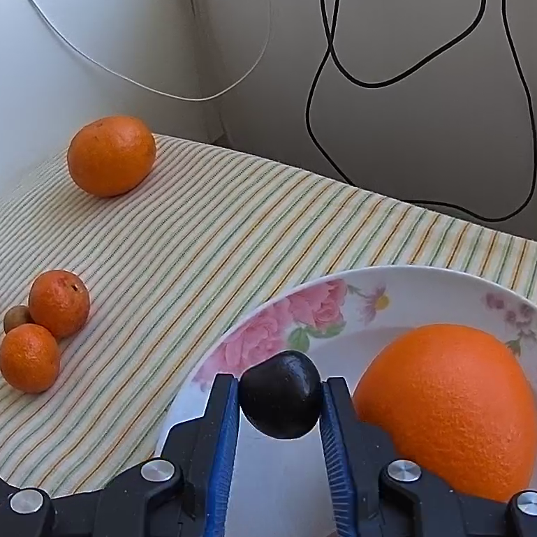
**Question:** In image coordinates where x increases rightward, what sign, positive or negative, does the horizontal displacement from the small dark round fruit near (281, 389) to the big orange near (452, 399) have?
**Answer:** Positive.

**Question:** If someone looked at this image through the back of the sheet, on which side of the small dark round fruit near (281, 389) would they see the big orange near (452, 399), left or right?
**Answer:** Left.

